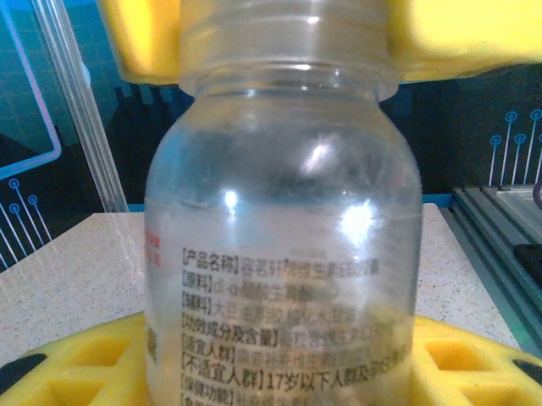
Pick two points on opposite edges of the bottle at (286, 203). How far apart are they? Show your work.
True size ≈ 4.9 cm
Edges: (146, 203), (420, 203)
Apparent size = 420 - 146 = 274 px
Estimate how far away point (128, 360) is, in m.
0.062
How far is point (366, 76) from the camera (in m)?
0.055
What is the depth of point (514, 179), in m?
0.582
